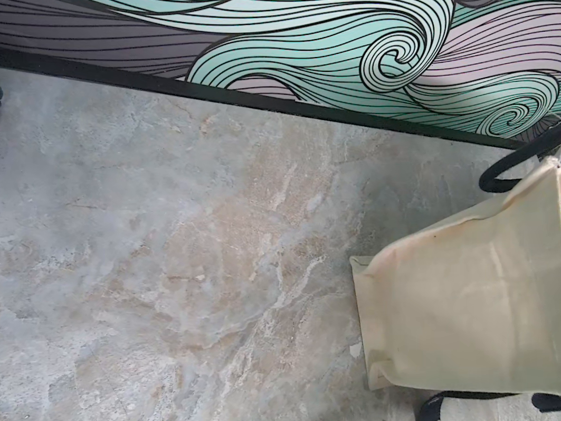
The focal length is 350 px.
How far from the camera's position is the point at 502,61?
1.820 ft

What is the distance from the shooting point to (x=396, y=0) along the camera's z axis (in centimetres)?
44.8

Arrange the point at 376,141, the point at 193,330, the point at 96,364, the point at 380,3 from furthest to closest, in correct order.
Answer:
the point at 376,141 → the point at 380,3 → the point at 193,330 → the point at 96,364

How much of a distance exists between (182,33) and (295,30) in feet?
0.433

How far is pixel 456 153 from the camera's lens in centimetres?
62.1

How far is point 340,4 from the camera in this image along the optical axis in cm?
44.7

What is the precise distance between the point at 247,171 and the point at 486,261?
291 millimetres

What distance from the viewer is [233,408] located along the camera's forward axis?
333mm

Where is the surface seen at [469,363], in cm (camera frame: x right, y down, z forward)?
(15.5, 11.7, 26.0)

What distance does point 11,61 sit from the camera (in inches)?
16.80

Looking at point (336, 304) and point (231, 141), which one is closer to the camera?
point (336, 304)

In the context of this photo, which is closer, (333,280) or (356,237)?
(333,280)

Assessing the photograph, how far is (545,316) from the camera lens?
0.671 ft

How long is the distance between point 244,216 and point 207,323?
0.400ft

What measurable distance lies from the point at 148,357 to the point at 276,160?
0.849ft

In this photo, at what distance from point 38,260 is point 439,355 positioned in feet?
1.194

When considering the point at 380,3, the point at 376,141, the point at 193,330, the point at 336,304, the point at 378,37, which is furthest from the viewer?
the point at 376,141

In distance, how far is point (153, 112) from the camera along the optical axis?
0.446 m

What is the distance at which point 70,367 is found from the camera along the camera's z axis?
315 millimetres

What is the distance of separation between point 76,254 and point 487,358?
36.7 centimetres

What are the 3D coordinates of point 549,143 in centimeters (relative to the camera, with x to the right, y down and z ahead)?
(22.3, -5.2, 27.1)

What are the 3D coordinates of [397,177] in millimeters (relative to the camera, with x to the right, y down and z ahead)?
(183, -47, 539)

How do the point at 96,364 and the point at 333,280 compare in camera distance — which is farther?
the point at 333,280
